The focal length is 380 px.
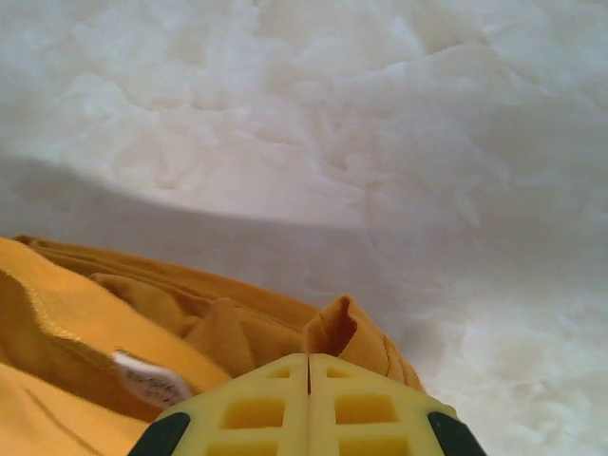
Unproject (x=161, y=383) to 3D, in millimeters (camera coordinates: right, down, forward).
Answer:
(-50, 53, 129)

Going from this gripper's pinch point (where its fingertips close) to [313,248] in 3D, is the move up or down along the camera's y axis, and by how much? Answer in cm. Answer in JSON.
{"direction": "up", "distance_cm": 2.7}

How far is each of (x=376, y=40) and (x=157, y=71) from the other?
4.55 inches

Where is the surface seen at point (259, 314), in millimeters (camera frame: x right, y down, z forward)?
(-20, 37, 166)

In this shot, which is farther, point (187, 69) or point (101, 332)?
point (187, 69)

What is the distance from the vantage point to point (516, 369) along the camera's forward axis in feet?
0.562

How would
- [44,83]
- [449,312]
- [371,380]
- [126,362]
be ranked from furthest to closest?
[44,83] → [449,312] → [126,362] → [371,380]

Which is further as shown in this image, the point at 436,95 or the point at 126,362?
the point at 436,95

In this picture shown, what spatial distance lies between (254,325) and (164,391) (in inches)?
1.67

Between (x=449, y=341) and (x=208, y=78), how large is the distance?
0.582 ft

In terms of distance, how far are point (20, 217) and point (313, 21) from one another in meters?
0.182

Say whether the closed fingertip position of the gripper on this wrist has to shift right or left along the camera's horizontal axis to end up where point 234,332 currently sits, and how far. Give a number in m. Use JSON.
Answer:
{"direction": "left", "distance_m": 0.029}

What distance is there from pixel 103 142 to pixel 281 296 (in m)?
0.123

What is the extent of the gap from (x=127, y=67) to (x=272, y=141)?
8.8 cm

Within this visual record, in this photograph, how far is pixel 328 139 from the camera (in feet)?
0.614

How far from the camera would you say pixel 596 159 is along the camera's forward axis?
0.180 m

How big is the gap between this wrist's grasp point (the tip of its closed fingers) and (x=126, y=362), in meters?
0.071

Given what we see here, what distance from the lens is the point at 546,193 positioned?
0.588 feet

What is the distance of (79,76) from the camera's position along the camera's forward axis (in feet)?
0.646

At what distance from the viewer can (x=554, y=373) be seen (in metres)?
0.170

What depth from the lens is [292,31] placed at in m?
0.194

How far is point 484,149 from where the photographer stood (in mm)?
183

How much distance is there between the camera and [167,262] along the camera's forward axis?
0.183 metres

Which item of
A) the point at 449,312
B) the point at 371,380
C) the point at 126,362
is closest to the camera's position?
the point at 371,380

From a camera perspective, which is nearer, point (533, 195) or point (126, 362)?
point (126, 362)

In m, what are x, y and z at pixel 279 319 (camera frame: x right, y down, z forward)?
(-0.011, 0.039, 0.168)

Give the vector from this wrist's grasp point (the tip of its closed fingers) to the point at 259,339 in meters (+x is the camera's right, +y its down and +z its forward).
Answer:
(-0.019, 0.009, 0.062)
